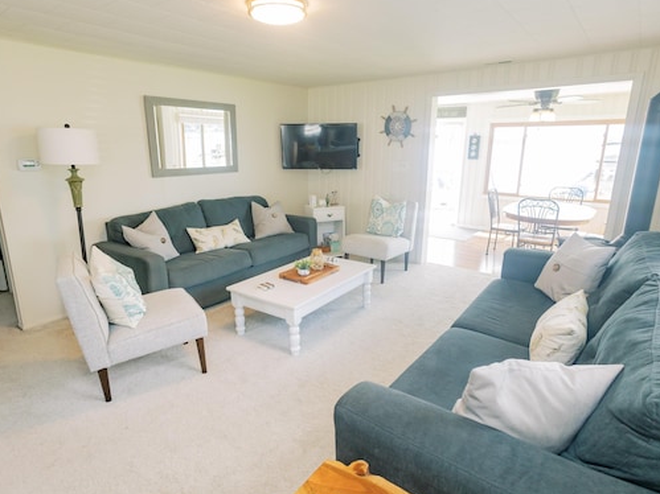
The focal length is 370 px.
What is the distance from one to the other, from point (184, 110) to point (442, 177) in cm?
586

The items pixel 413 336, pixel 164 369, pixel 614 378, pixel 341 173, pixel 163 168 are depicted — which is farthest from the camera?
pixel 341 173

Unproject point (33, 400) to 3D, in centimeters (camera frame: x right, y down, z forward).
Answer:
(-179, 93, 227)

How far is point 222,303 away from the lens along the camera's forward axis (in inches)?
147

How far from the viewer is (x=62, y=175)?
10.7ft

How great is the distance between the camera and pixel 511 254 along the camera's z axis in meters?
3.02

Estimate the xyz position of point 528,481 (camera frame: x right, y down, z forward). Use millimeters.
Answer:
(479, 566, 911)

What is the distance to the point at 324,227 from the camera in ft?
17.6

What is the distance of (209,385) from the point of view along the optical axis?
2.42 meters

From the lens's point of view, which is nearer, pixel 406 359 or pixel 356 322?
pixel 406 359

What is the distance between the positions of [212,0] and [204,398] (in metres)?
2.37

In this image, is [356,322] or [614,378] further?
[356,322]

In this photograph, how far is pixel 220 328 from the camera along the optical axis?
10.5 feet

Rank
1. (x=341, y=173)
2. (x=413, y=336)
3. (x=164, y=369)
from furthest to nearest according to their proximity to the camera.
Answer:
(x=341, y=173), (x=413, y=336), (x=164, y=369)

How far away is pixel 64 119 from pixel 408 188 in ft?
12.2

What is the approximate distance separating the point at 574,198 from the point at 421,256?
360 cm

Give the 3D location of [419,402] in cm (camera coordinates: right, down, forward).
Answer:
(29, 50, 121)

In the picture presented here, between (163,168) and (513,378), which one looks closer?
(513,378)

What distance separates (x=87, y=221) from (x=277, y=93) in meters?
2.92

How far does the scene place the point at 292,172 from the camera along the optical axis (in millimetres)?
5607

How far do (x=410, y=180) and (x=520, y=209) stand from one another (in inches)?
64.1

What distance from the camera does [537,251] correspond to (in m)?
2.95

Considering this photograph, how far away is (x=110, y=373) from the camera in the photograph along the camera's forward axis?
8.43 feet
